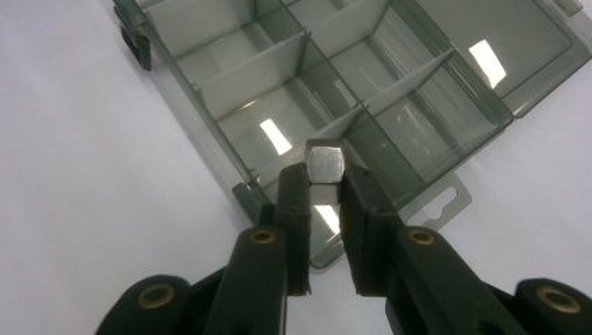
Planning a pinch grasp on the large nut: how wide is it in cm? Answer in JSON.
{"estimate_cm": 1.1}
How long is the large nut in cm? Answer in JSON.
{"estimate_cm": 2.1}
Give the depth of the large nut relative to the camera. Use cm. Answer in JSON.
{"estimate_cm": 9.3}
